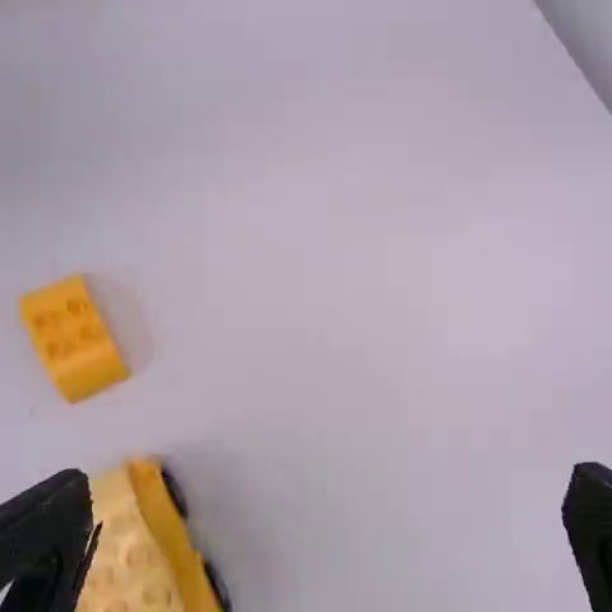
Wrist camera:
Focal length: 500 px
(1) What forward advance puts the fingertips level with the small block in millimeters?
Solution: 141 mm
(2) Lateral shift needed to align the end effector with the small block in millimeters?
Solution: left by 124 mm
